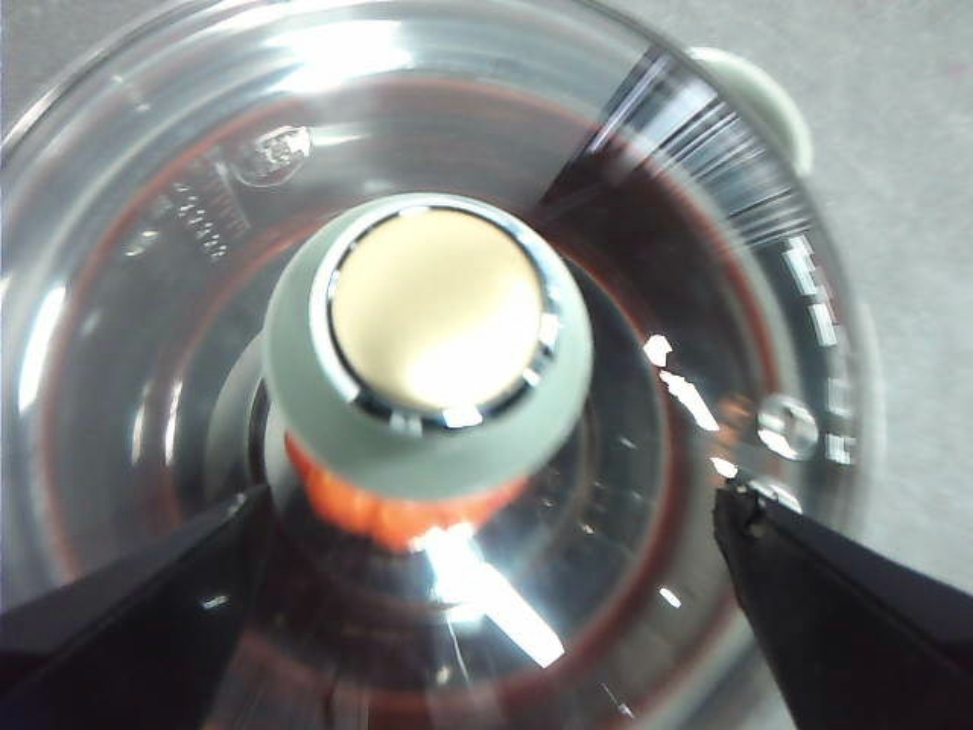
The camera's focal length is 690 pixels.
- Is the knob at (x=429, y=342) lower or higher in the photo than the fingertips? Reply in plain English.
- The knob at (x=429, y=342) is higher in the photo.
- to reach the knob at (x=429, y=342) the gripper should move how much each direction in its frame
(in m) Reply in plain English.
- Looks like 0.013 m to the left, 0.030 m up and 0.010 m forward.
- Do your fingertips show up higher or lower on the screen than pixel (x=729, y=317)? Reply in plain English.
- In the image, the fingertips appear lower than pixel (x=729, y=317).
